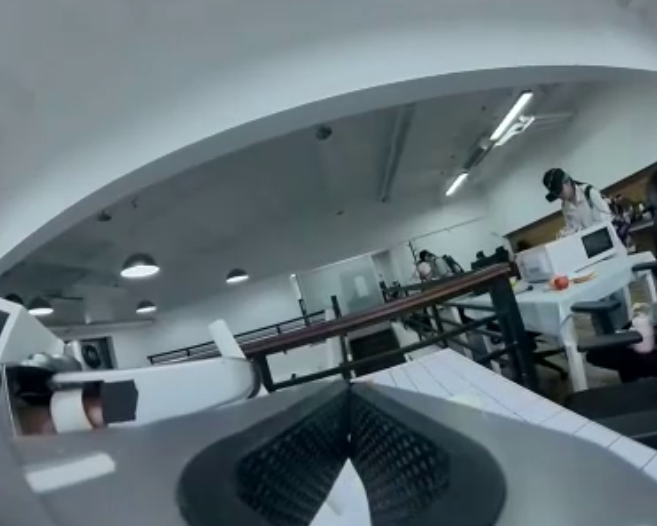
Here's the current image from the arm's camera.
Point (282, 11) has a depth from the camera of 147 cm.
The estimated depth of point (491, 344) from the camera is 197 cm.
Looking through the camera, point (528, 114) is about 325 cm away.
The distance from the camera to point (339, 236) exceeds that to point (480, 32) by 435 cm.
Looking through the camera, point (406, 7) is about 140 cm away.
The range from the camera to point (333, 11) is 144 cm.
